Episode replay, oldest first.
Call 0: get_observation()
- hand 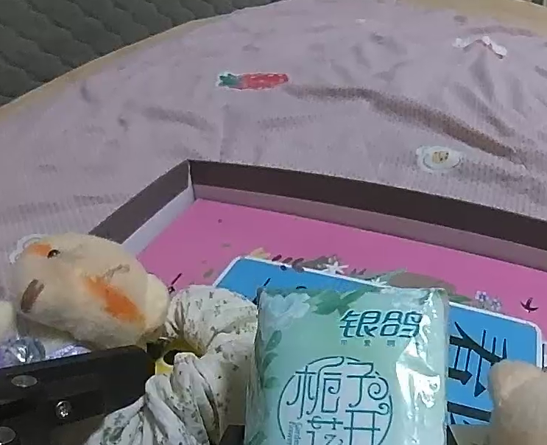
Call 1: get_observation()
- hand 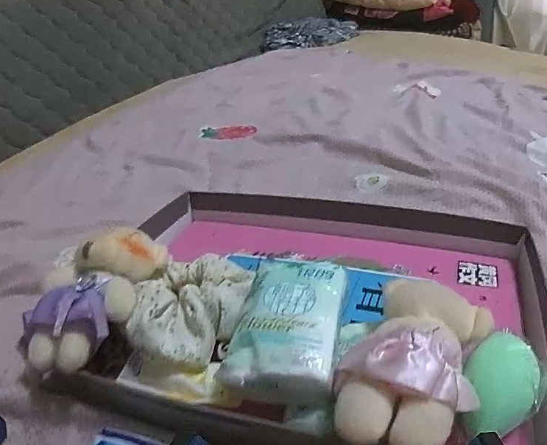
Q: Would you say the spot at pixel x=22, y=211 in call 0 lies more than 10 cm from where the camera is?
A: yep
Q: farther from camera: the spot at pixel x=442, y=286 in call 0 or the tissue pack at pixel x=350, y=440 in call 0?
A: the spot at pixel x=442, y=286 in call 0
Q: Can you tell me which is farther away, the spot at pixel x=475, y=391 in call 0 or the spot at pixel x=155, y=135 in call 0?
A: the spot at pixel x=155, y=135 in call 0
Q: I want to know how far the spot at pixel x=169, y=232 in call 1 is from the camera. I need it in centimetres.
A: 39.2 cm
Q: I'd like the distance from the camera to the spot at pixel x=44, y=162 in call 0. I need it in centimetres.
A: 37.7 cm
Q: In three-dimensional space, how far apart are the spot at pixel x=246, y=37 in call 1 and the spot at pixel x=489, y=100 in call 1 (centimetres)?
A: 80.9 cm
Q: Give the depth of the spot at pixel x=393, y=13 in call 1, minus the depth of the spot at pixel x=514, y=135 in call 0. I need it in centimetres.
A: 132.4 cm
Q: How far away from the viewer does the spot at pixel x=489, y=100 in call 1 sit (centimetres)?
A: 69.2 cm
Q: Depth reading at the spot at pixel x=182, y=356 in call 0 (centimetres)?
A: 13.6 cm
